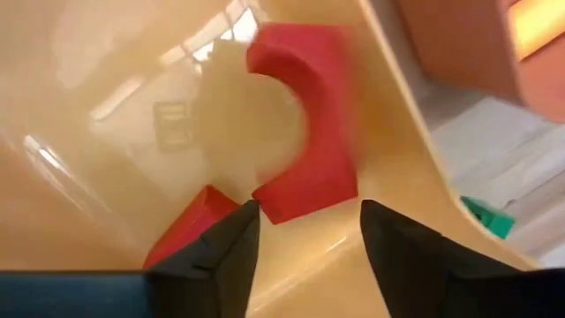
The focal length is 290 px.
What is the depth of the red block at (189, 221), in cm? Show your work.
True size ≈ 4.6 cm
Opposite edges: (152, 249), (224, 195)
Size in the image = √((224 − 152)² + (249 − 195)²) = 90 px
Distance = focal length × true size ÷ size in the image = 290 × 4.6 ÷ 90 = 14.8 cm
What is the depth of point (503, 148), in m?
0.21
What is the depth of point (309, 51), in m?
0.11
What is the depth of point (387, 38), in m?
0.17
